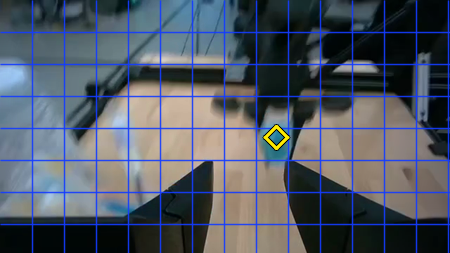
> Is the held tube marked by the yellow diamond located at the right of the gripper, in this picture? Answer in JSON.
{"result": true}
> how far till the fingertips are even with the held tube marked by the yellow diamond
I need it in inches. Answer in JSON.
{"result_in": 7}
